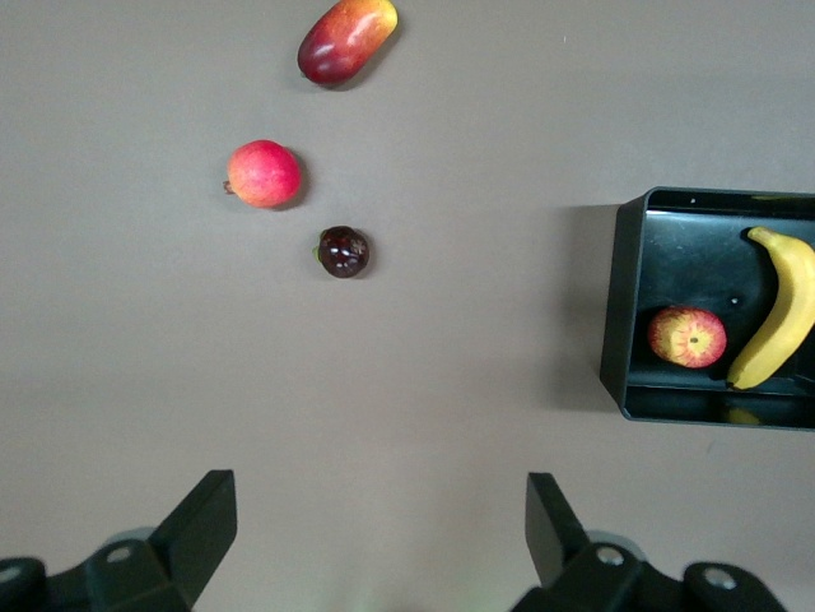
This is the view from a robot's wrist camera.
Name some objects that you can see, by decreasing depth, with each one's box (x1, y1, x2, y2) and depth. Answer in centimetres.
- black tray: [600, 187, 815, 430]; 58.9 cm
- yellow banana: [727, 227, 815, 390]; 55.1 cm
- red apple: [224, 140, 302, 208]; 53.8 cm
- red apple: [648, 306, 727, 368]; 53.8 cm
- red apple: [298, 0, 397, 85]; 52.8 cm

